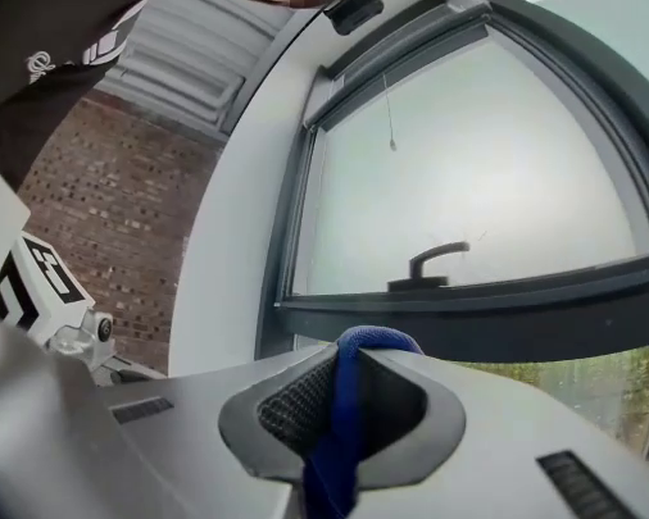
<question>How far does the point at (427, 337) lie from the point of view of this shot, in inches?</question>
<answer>Looks like 10.3 in.</answer>
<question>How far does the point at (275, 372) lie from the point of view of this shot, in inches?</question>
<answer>Looks like 2.8 in.</answer>
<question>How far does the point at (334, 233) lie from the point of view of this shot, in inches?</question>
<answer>Looks like 22.3 in.</answer>
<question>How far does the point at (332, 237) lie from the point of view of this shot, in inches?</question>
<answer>Looks like 22.5 in.</answer>
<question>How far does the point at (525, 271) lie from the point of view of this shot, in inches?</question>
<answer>Looks like 8.0 in.</answer>
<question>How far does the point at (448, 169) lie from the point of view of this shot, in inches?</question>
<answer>Looks like 13.0 in.</answer>
